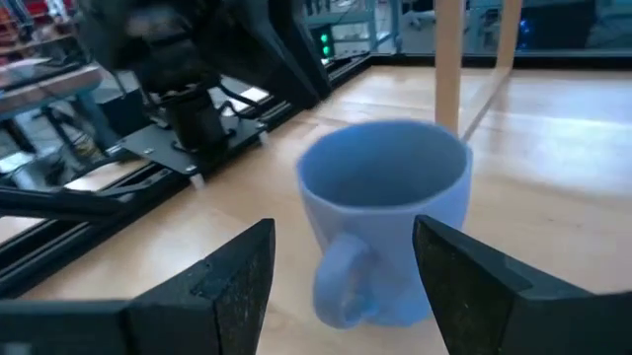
Input: how much further back is point <325, 22> compared to point <597, 129>
Output: 3.040 metres.
Input: Need depth of point <388, 114> from the camera.
Output: 0.425 metres.
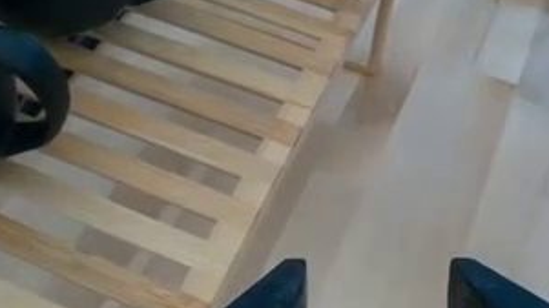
Input: Need depth of point <310, 144> from the camera.
Output: 0.524 metres.
